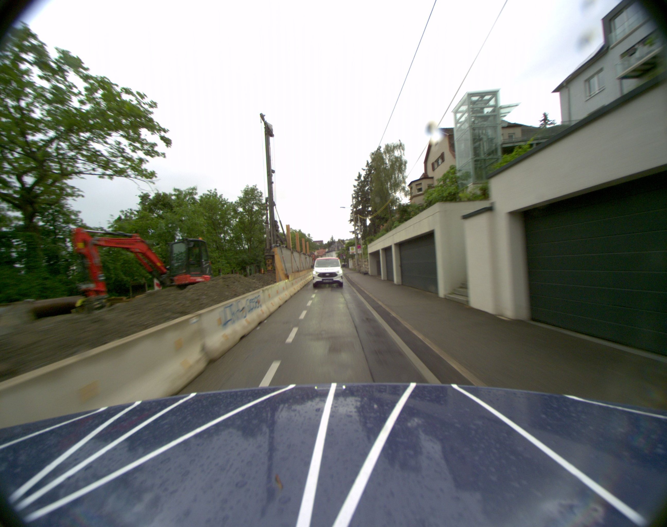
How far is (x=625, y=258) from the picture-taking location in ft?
10.3

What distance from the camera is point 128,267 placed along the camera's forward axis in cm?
1385

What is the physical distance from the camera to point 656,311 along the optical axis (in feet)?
9.35

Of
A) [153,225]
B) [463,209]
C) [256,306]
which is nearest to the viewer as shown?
[256,306]

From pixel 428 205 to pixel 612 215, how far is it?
937 inches

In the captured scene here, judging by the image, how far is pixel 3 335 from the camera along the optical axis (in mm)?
3807

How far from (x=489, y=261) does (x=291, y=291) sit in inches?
346

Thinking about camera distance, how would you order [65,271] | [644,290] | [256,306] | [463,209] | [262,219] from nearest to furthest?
[644,290], [256,306], [463,209], [65,271], [262,219]

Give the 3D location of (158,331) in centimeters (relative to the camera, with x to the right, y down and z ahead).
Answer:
(-292, 107, 388)

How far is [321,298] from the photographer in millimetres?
10789

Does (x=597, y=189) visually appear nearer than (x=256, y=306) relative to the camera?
Yes

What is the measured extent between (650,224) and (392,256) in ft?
34.8

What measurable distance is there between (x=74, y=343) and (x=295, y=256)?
13.8 metres

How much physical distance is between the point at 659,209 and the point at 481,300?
3.15 m

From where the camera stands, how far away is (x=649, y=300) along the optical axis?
9.59 feet

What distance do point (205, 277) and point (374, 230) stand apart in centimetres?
3504

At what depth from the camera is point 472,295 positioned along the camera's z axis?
5879 mm

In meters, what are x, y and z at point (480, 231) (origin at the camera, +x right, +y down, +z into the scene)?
(3.37, -0.80, 5.40)

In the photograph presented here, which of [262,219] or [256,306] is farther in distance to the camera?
[262,219]

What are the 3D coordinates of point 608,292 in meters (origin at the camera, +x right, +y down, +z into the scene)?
(3.88, 0.38, 3.33)

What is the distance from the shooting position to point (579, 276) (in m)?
3.73

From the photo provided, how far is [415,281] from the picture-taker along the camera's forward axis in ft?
35.7

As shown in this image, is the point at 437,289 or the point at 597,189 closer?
the point at 597,189
